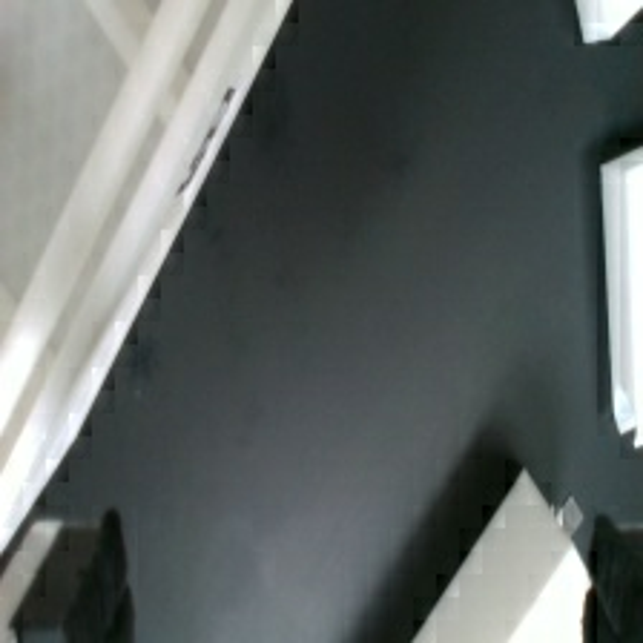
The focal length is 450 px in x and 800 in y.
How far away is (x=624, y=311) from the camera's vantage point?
0.149 meters

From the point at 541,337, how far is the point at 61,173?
15.6 cm

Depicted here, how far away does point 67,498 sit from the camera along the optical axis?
0.150 m

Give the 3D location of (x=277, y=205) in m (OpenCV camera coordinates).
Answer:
(-0.015, -0.020, 0.143)

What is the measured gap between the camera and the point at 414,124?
0.470 ft

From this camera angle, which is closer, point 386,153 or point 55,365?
point 55,365

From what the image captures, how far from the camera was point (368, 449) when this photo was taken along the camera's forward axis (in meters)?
0.157

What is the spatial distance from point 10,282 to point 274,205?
0.080 metres

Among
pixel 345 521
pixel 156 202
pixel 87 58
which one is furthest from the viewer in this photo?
pixel 345 521

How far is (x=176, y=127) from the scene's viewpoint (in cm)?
8.2

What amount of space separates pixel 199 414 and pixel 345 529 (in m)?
0.055

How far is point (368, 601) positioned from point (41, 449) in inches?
4.34

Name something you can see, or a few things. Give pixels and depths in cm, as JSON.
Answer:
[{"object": "black desk", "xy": [374, 317], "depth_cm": 15.1}]

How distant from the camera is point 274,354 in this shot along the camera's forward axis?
14.9 cm

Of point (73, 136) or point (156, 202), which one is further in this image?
point (73, 136)

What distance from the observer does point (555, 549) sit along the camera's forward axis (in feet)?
0.456

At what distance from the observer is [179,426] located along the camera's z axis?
0.492 ft

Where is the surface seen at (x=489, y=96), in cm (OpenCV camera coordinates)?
(5.2, -3.9, 14.4)
